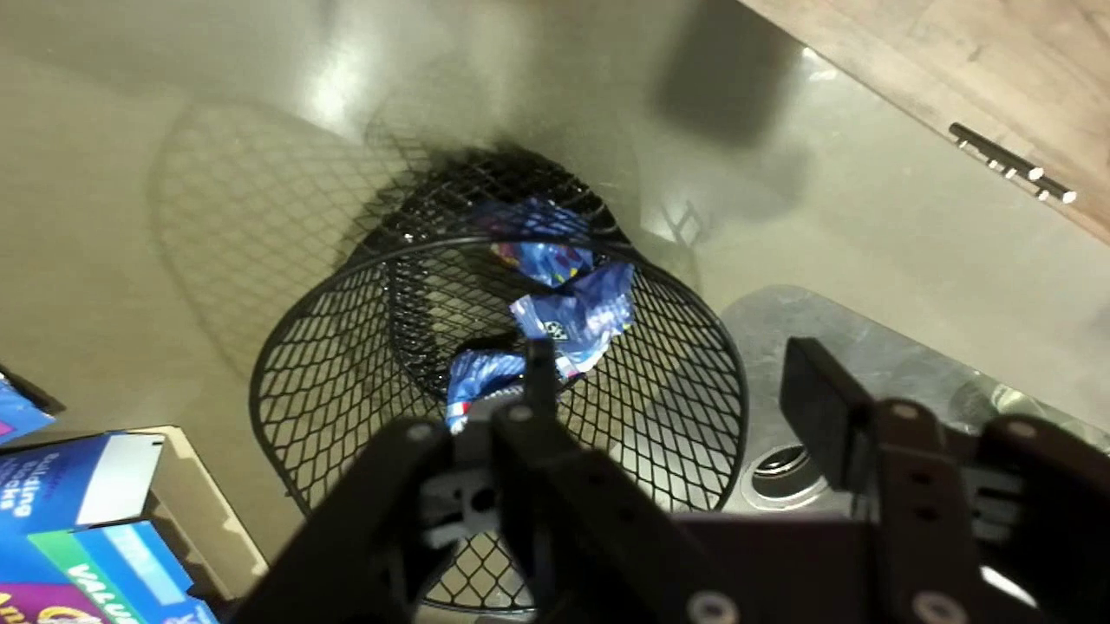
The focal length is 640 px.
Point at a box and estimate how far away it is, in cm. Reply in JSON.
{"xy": [125, 542], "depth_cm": 31.3}
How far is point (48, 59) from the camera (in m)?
0.240
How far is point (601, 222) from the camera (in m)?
0.280
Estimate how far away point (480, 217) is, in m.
0.260
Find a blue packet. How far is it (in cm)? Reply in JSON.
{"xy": [487, 371], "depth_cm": 31.5}
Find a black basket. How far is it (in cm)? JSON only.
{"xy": [360, 349], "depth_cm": 33.3}
